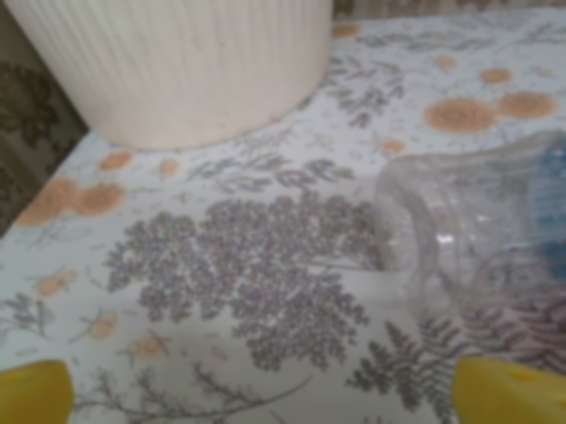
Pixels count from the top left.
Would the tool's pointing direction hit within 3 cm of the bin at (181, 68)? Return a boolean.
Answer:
False
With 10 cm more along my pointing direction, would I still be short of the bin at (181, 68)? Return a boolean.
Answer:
True
